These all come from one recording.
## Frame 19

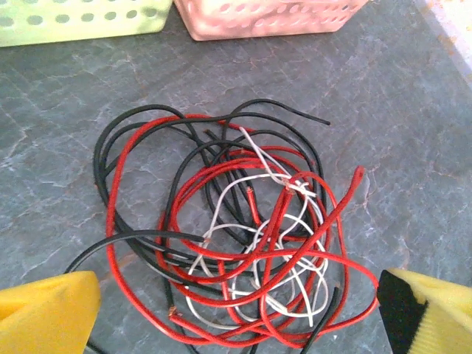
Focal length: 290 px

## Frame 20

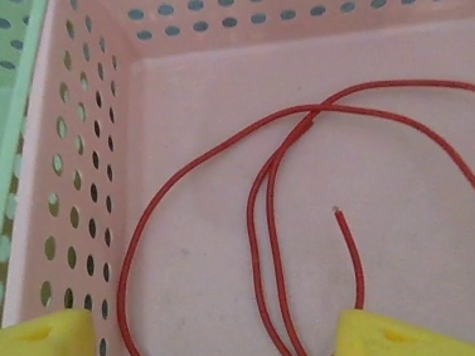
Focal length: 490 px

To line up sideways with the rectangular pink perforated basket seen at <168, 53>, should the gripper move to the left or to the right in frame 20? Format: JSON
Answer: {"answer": "left"}
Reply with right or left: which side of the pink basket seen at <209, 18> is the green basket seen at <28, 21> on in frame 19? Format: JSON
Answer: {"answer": "left"}
